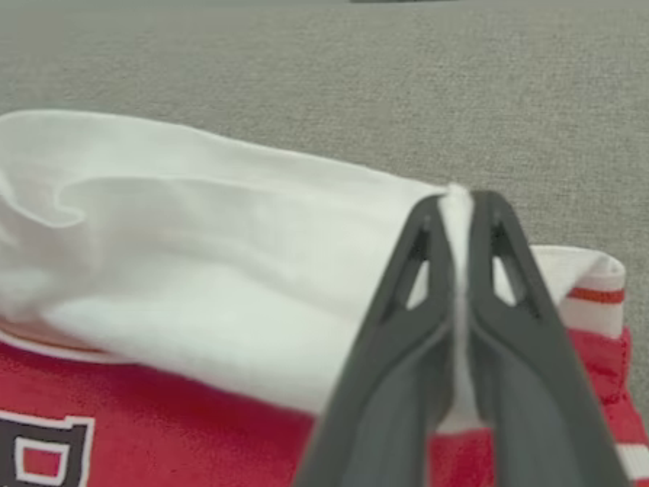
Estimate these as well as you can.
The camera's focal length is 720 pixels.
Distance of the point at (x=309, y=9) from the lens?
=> 405 millimeters
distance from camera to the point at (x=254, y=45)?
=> 373 millimeters
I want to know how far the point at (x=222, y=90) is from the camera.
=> 341 millimeters
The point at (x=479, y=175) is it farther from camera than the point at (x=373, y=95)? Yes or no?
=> no
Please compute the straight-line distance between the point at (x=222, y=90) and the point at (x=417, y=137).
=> 106 millimeters
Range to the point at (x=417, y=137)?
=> 283 millimeters
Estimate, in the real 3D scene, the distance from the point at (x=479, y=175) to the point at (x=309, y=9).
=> 193 millimeters
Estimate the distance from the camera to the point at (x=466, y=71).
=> 313 millimeters
